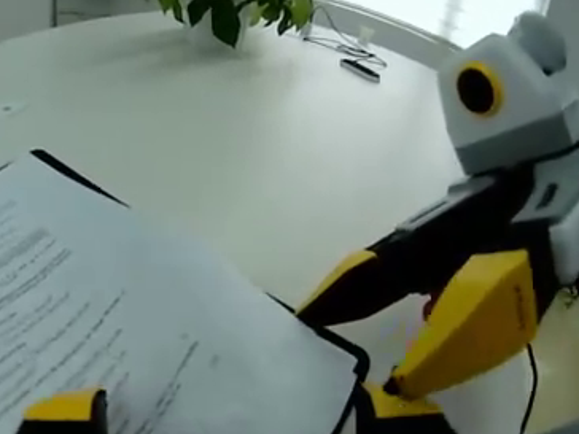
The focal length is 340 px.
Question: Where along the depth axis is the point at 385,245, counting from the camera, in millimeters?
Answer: 159 millimeters

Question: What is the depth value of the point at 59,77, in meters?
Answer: 0.393 meters

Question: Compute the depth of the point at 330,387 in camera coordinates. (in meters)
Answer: 0.149 meters

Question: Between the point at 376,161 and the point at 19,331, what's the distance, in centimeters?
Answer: 36.9 centimeters

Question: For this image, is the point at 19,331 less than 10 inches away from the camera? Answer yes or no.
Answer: yes

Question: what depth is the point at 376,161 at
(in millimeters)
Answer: 378 millimeters

